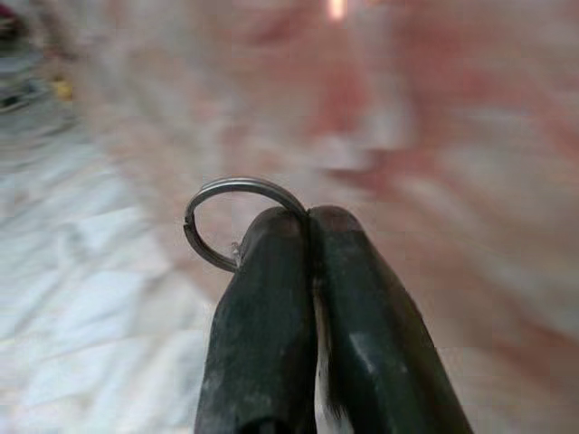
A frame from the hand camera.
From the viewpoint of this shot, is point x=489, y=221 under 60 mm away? No.
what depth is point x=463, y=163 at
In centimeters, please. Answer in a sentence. Relative to the camera, point x=463, y=163 sits at a depth of 14.6 cm.
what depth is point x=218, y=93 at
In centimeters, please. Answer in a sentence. The depth of point x=218, y=93 is 26.3 cm.
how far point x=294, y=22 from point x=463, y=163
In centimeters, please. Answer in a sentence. Point x=294, y=22 and point x=463, y=163 are 10.1 cm apart.
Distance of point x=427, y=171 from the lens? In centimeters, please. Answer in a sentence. In camera coordinates, point x=427, y=171 has a depth of 16.1 cm.
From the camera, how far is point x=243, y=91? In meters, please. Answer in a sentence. The camera sees point x=243, y=91 at a depth of 0.236 m.
